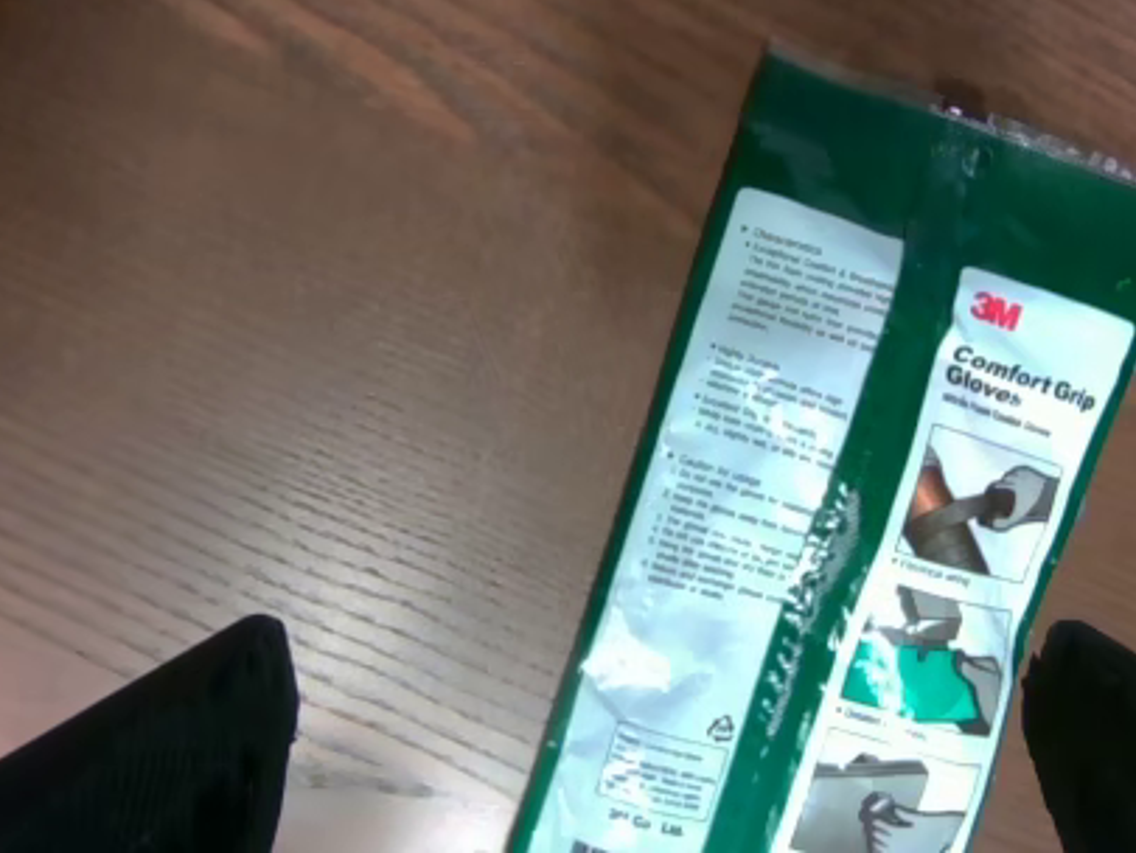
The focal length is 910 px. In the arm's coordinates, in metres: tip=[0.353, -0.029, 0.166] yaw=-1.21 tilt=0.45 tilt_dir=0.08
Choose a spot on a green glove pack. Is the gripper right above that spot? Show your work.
Green glove pack: at (932, 273)
Where the gripper would land: (572, 450)
Offset right in the picture ≈ 0.102 m
Offset up in the picture ≈ 0.052 m
Picture right, in the arm's axes = (cos(yaw), sin(yaw)) = (cos(-1.21), sin(-1.21)) = (0.353, -0.936)
Picture up, in the arm's axes = (-sin(yaw), cos(yaw)) = (0.936, 0.353)
Move = offset right × picture right + offset up × picture up = 0.102 × (0.353, -0.936) + 0.052 × (0.936, 0.353) = (0.085, -0.077) m
Target = tip + move = (0.353, -0.029) + (0.085, -0.077) = (0.438, -0.106) m
Length of the move = √(0.085² + (-0.077)²) = 0.115 m
Lined up (within 0.02 m)? 0.115 ≥ 0.02, so no
